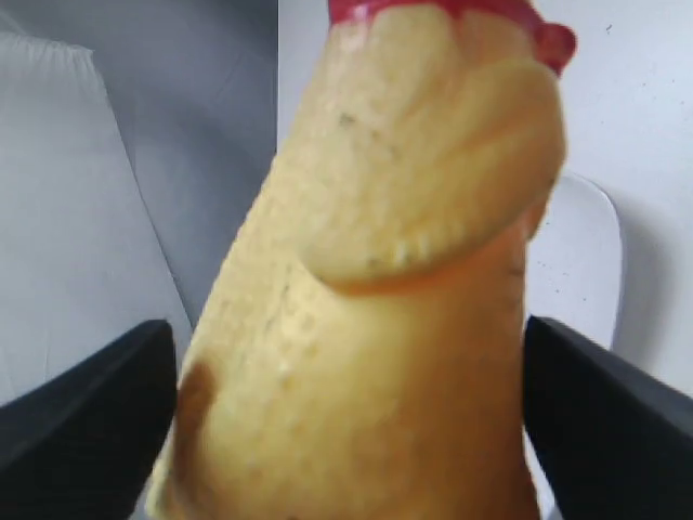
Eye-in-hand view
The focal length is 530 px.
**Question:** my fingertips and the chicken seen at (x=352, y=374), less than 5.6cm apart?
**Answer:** yep

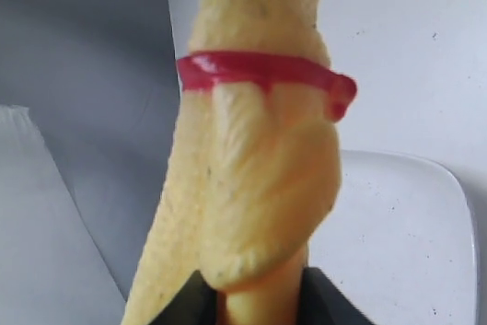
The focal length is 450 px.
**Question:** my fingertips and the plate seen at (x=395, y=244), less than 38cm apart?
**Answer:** yep

